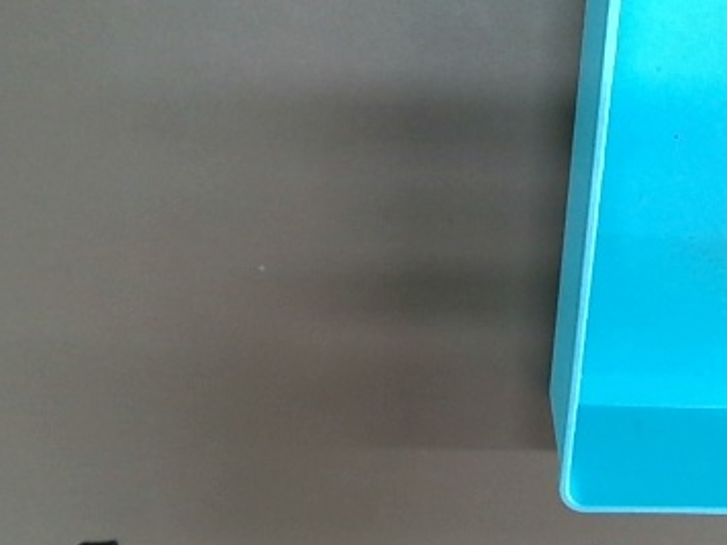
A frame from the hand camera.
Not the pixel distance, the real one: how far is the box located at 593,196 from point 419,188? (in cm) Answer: 13.1
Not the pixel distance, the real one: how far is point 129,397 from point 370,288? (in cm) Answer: 17.5
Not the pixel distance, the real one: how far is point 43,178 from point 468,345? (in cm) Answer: 27.4
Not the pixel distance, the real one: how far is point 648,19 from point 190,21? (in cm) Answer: 25.2
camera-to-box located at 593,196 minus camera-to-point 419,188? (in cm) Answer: -10.9
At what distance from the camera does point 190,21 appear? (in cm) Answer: 44.3
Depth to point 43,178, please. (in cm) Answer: 47.7
